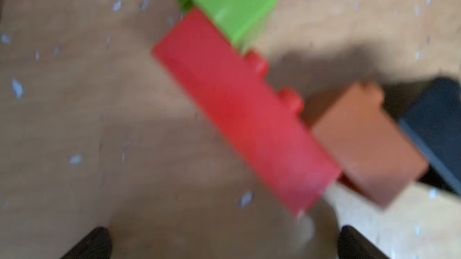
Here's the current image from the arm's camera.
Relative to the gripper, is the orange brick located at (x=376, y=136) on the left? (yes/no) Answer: no
